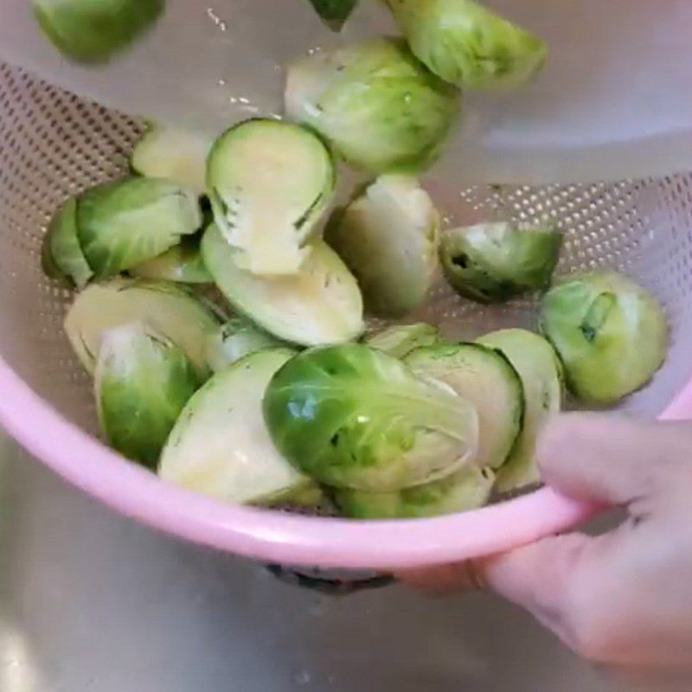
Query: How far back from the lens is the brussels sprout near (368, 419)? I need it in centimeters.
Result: 38.5 cm
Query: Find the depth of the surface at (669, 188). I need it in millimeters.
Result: 452 mm
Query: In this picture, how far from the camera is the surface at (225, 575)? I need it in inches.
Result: 18.1 in
